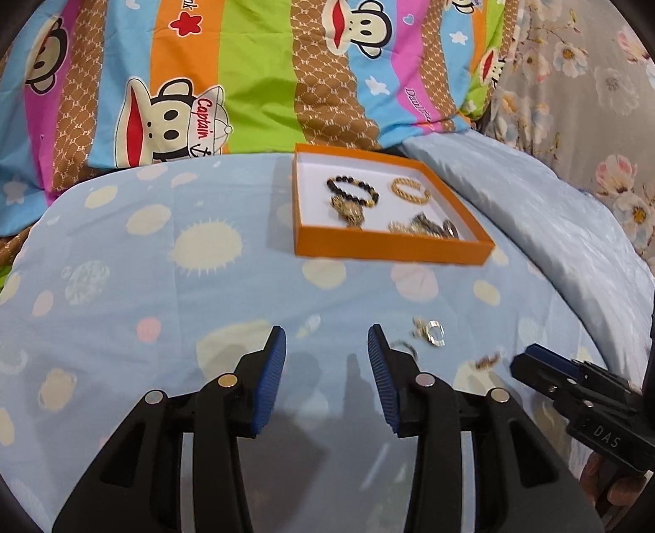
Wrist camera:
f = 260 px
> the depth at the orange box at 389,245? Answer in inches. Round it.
It's roughly 8 in from the lens.
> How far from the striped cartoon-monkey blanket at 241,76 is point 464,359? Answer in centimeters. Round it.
I get 51 cm.
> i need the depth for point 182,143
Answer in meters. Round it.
It's about 0.33 m away.
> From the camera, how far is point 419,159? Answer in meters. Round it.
That's 0.44 m.
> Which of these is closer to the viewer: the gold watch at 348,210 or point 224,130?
The gold watch at 348,210, I think.
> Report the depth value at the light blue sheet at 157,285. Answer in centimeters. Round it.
I'd estimate 16 cm.
